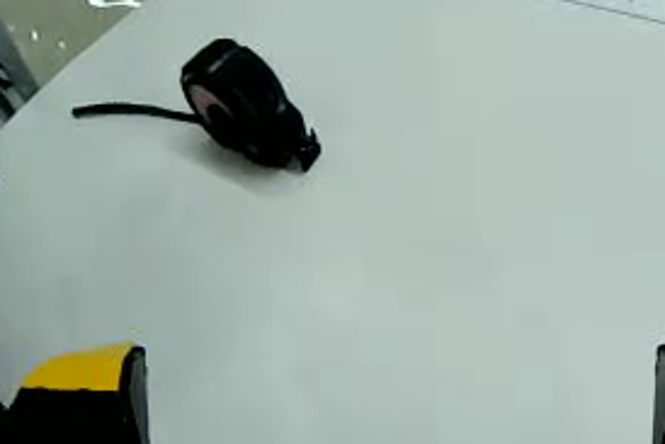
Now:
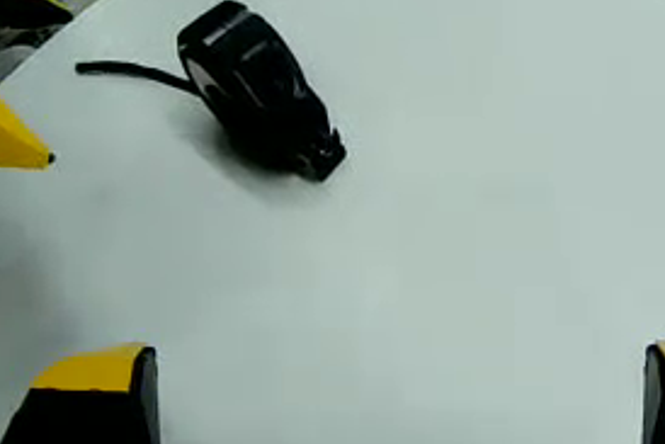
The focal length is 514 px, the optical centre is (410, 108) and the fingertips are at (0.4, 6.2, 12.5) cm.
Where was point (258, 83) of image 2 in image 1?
[253, 98]
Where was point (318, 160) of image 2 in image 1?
[302, 156]
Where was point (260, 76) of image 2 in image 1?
[254, 92]
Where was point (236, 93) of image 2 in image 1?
[236, 107]
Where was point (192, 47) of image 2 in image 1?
[197, 75]
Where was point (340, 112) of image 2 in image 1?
[311, 120]
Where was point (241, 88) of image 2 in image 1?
[240, 102]
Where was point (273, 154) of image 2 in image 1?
[268, 154]
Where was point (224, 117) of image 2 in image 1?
[222, 136]
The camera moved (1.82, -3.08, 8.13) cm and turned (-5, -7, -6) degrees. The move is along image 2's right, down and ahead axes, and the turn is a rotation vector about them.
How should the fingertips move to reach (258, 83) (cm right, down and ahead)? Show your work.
In image 1: (253, 98)
Lens distortion: small
Corrected for the turn = (253, 98) rotated by (5, 7, 6) degrees = (323, 41)
Shift in x = 323 - 258 = 65 px
Pixels from centre = 323 - 410 = -87 px
Depth = (focal length * move right - pixels from centre * move ahead) / shift = (514 * 1.82 - (-87) * 8.13) / 65 = (935.48 - (-707.31)) / 65 = 1642.79 / 65 = 25.3 cm
Right of the camera: about -7.7 cm
Down from the camera: about -1.3 cm
Offset = (right, down, depth) - fingertips = (-7.7, -1.3, 25.3) - (0.4, 6.2, 12.5) = (-8.1, -7.5, 12.8) cm
Between the fingers? no
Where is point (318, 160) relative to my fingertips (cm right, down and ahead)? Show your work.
In image 1: (302, 156)
Lens distortion: small
Corrected for the turn = (302, 156) rotated by (5, 7, 6) degrees = (364, 103)
Shift in y = 103 - 160 = -57 px
Pixels from centre = 103 - 108 = -5 px
Depth = (focal length * move down - pixels from centre * move ahead) / shift = (514 * (-3.08) - (-5) * 8.13) / (-57) = (-1583.12 - (-40.65)) / (-57) = -1542.47 / (-57) = 27.1 cm
Right of the camera = (x - centre x) * depth / focal length = (318 - 410) * 27.1 / 514 = -4.9 cm
Down from the camera = (y - centre y) * depth / focal length = (160 - 108) * 27.1 / 514 = 2.7 cm
Offset = (right, down, depth) - fingertips = (-4.9, 2.7, 27.1) - (0.4, 6.2, 12.5) = (-5.3, -3.5, 14.6) cm
Between the fingers? no
